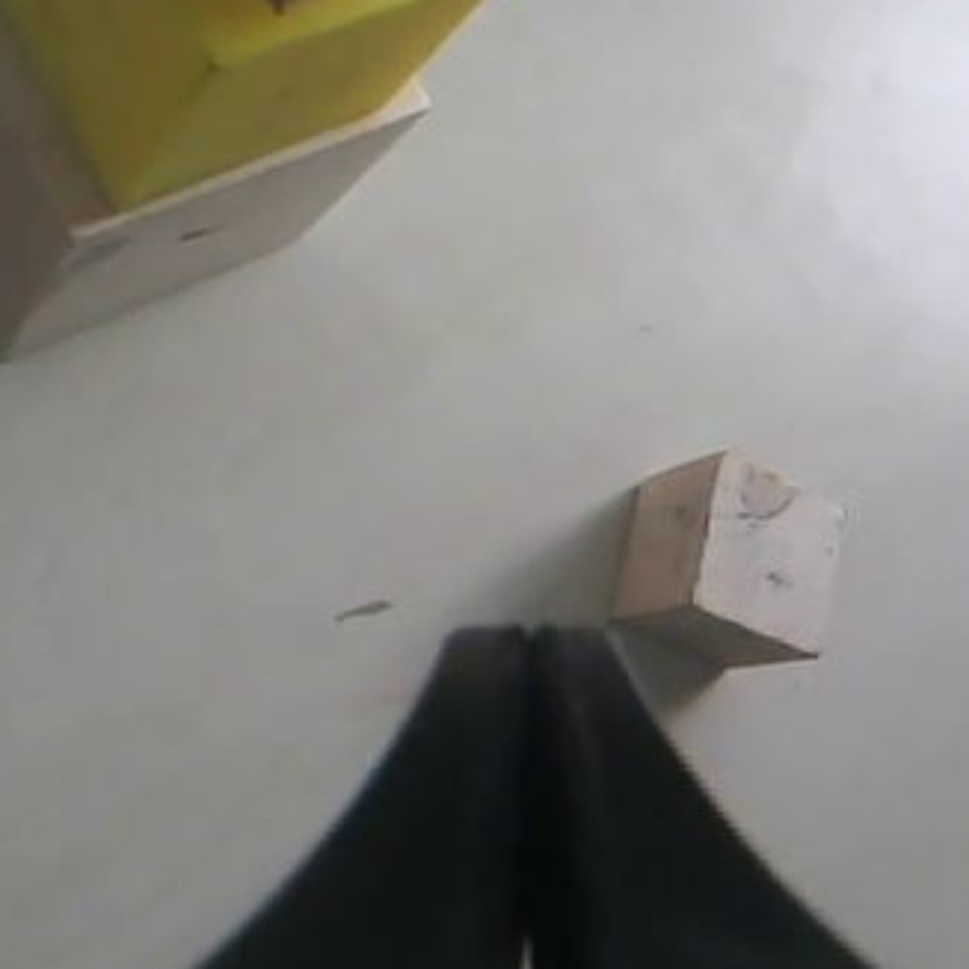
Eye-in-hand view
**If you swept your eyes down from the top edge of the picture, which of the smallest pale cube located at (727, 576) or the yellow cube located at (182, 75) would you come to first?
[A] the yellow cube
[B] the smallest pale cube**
A

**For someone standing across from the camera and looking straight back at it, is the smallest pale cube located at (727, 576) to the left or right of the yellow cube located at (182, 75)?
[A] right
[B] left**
B

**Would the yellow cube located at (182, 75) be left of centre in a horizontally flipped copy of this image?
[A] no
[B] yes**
A

